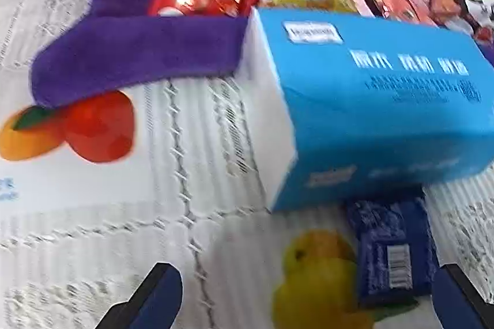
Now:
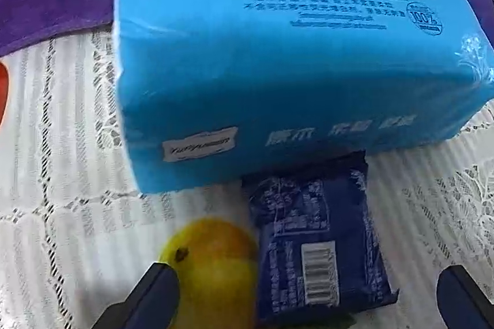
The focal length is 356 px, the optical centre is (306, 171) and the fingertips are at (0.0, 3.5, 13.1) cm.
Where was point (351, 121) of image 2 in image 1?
[420, 163]
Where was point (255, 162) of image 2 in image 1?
[349, 190]
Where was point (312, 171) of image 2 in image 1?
[388, 197]
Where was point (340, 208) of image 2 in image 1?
[411, 222]
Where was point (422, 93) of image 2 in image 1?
[466, 145]
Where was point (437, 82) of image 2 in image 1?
[477, 138]
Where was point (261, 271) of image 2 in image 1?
[361, 265]
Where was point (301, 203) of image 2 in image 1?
[387, 218]
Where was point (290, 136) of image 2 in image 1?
[382, 172]
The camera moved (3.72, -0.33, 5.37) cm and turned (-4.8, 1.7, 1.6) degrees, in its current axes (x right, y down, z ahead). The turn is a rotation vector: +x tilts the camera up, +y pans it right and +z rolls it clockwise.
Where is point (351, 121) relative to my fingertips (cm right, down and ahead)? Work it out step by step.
Match in image 1: (420, 163)
Lens distortion: too large to triangulate
Depth by eye ≈ 12.3 cm
Right of the camera = (x − centre x) × depth / focal length = (351 − 306) × 12.3 / 356 = 1.6 cm
Down from the camera = (y − centre y) × depth / focal length = (121 − 171) × 12.3 / 356 = -1.7 cm
Offset = (right, down, depth) − fingertips = (1.6, -1.7, 12.3) − (0.0, 3.5, 13.1) = (1.6, -5.2, -0.8) cm
Would the fingertips close on that exact spot? no
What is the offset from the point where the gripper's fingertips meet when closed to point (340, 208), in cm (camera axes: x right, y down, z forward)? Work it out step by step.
Match in image 1: (411, 222)
Lens distortion: too large to triangulate
Depth by eye ≈ 12.5 cm
Right of the camera = (x − centre x) × depth / focal length = (340 − 306) × 12.5 / 356 = 1.2 cm
Down from the camera = (y − centre y) × depth / focal length = (208 − 171) × 12.5 / 356 = 1.3 cm
Offset = (right, down, depth) − fingertips = (1.2, 1.3, 12.5) − (0.0, 3.5, 13.1) = (1.2, -2.2, -0.6) cm
Would the fingertips close on that exact spot? no
